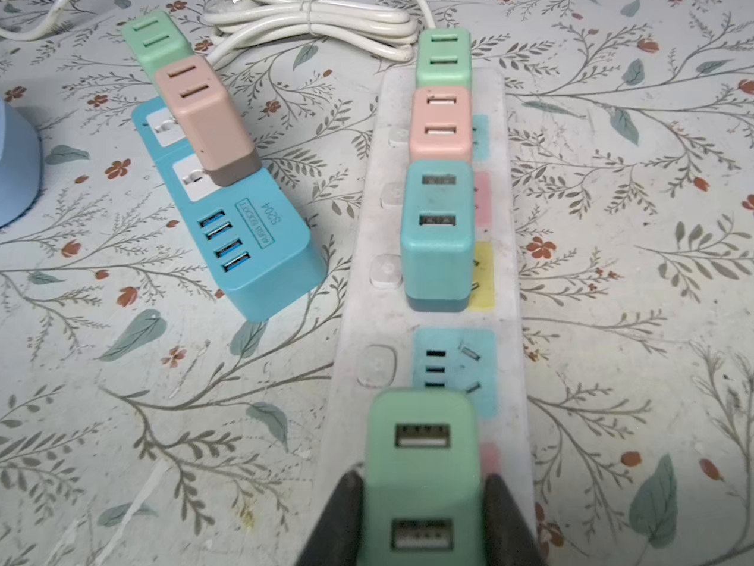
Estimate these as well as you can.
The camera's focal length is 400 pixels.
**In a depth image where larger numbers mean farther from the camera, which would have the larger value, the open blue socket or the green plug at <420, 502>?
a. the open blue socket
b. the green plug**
a

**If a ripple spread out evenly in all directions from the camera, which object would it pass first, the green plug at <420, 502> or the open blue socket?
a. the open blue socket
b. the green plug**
b

